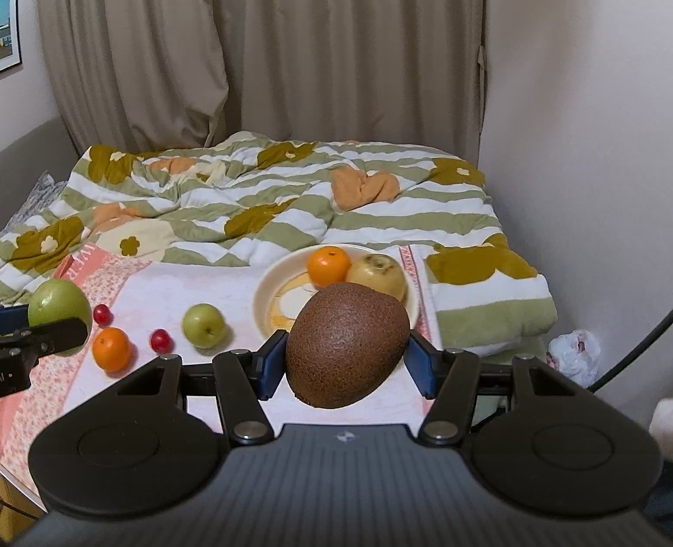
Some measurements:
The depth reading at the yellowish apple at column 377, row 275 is 361 millimeters.
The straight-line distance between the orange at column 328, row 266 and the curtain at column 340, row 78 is 1162 millimeters.
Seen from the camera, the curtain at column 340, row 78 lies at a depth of 1219 millimeters.
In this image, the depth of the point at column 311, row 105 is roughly 1328 millimeters.
